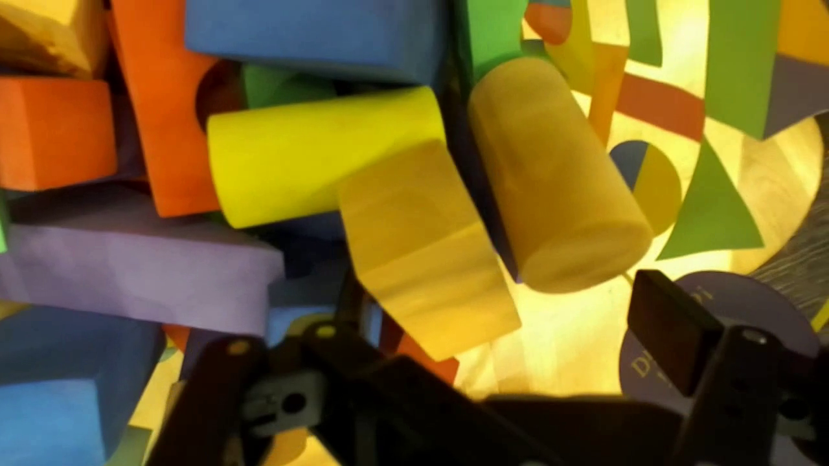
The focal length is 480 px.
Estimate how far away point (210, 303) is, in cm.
18.2
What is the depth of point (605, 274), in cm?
14.1
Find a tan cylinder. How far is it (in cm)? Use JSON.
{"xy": [557, 175], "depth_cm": 13.5}
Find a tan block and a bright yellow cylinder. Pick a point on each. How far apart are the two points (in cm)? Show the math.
Tan block: at (427, 252), depth ≈ 13.2 cm
Bright yellow cylinder: at (291, 162), depth ≈ 14.9 cm
Offset in the image plane ≈ 5.1 cm
Depth offset = 14.9 - 13.2 = 1.7 cm
Straight-line distance = √(offset in the image plane² + depth offset²) = √(5.1² + 1.7²) = 5.4 cm
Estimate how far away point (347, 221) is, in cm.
14.5
